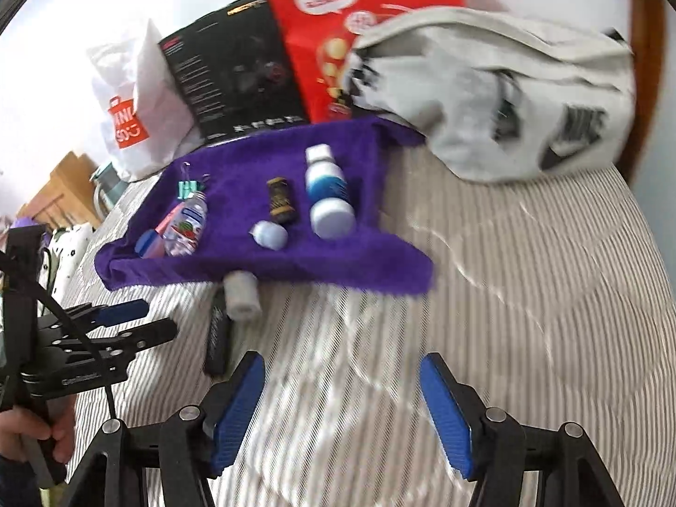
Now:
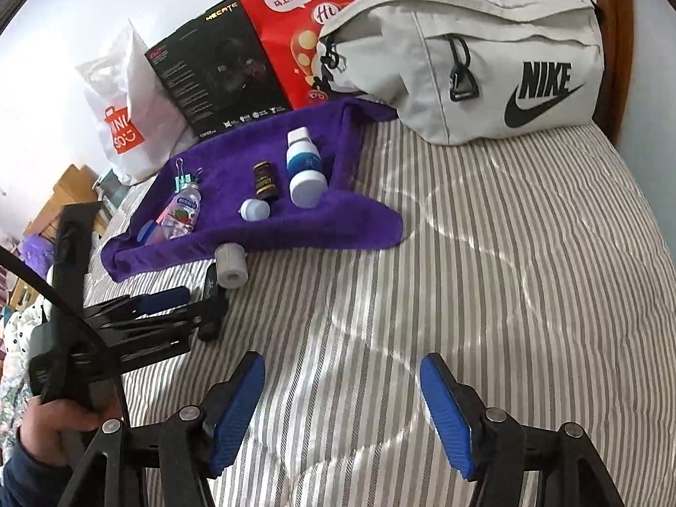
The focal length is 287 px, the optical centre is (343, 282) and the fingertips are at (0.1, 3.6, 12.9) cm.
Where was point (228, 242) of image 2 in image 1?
[240, 270]
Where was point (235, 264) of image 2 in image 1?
[248, 297]
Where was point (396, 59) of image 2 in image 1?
[440, 86]
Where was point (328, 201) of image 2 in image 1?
[359, 240]
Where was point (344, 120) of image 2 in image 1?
[372, 143]
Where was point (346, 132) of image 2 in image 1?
[374, 158]
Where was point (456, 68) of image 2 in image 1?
[500, 104]
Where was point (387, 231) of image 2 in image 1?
[417, 276]
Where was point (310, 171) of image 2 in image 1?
[337, 200]
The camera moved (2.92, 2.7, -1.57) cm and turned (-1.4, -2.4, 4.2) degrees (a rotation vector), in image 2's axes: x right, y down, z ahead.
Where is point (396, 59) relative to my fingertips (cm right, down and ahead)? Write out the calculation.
Match in image 1: (440, 86)
Lens distortion: too large to triangulate
Estimated depth ≈ 20.7 cm
Right of the camera ≈ 5.1 cm
Down from the camera ≈ -21.2 cm
Offset = (right, down, depth) - fingertips = (5.1, -21.2, 20.7) - (0.1, 3.6, 12.9) = (5.0, -24.8, 7.8) cm
Is that point where the fingertips would close? no
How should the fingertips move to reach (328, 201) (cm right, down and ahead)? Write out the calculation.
Match in image 1: (359, 240)
Lens distortion: small
Without the rotation = (359, 240) rotated by (1.4, 2.4, -4.2) degrees = (368, 231)
Shift in x = 368 - 328 = 40 px
Pixels from centre = 368 - 343 = 25 px
Depth = (focal length × move right - pixels from centre × move ahead) / shift = (287 × 2.92 - 25 × (-1.57)) / 40 = (838.04 - (-39.25)) / 40 = 877.29 / 40 = 21.9 cm
Right of the camera ≈ -1.1 cm
Down from the camera ≈ -6.4 cm
Offset = (right, down, depth) - fingertips = (-1.1, -6.4, 21.9) - (0.1, 3.6, 12.9) = (-1.2, -10.0, 9.0) cm
Is that point where the fingertips would close? no
